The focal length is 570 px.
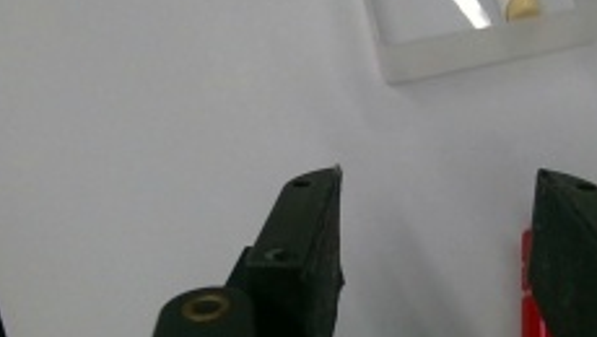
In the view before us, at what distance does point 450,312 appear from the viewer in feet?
0.47

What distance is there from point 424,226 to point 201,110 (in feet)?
0.27

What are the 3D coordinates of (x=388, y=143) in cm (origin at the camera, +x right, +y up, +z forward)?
(2.7, 0.7, 16.8)

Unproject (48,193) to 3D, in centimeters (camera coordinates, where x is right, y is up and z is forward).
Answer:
(-7.6, -0.8, 18.5)

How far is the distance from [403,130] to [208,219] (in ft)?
0.21

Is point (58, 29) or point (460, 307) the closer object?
point (460, 307)

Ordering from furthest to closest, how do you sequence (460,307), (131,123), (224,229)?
(131,123)
(224,229)
(460,307)

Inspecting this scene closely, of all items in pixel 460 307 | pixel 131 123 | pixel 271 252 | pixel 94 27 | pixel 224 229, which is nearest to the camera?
pixel 271 252

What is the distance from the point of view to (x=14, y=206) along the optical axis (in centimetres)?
18.6

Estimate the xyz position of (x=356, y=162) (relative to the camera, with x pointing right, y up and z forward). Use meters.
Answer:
(0.018, 0.002, 0.168)

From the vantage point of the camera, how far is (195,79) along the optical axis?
0.632 ft

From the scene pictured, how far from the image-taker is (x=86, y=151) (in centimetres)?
18.9

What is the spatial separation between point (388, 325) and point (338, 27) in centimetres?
9.9

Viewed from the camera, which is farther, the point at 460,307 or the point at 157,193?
the point at 157,193

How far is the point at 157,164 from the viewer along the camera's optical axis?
18.2cm

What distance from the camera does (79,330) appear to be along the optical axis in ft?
0.54

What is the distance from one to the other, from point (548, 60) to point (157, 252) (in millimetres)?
132

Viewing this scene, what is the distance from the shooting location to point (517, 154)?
0.16 metres

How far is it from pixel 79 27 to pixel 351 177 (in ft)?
0.38

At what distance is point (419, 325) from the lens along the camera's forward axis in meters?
0.14

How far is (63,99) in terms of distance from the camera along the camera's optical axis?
20.0 centimetres

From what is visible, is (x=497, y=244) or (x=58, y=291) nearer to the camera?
(x=497, y=244)

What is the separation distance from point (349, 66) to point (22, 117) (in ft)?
0.36
